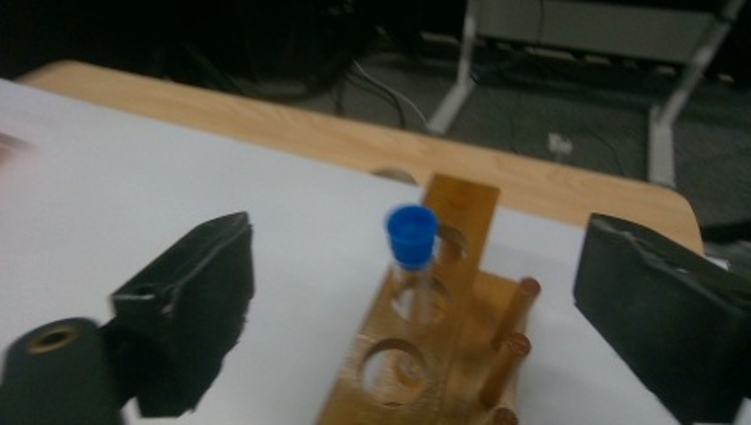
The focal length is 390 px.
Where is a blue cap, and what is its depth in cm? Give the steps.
Pixel: (410, 222)
Endpoints: (411, 206), (411, 268)
Apparent span = 268 - 206 = 62 px
Physical span ≈ 2.0 cm
Distance from the camera = focal length * physical span / apparent span = 390 * 2.0 / 62 = 12.6 cm
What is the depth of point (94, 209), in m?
0.313
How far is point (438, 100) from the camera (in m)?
1.628
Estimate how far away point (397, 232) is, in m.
0.121
